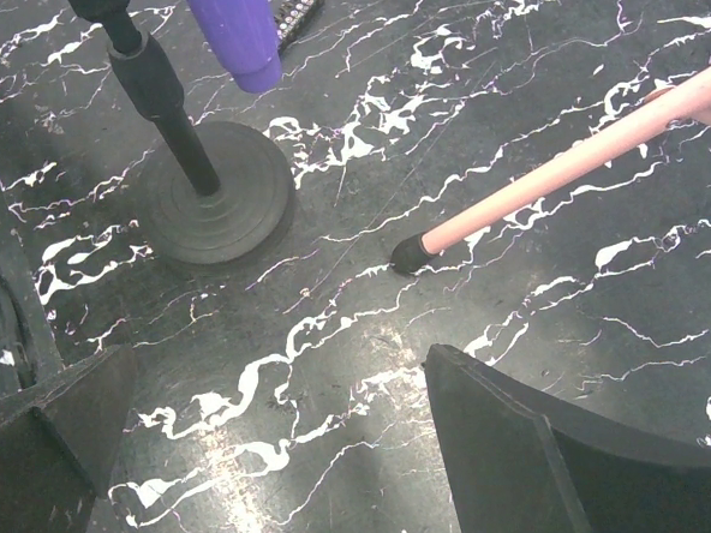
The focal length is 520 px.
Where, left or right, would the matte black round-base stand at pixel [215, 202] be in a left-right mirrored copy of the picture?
right
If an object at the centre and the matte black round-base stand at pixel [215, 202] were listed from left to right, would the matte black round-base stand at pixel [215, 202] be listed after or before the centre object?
before
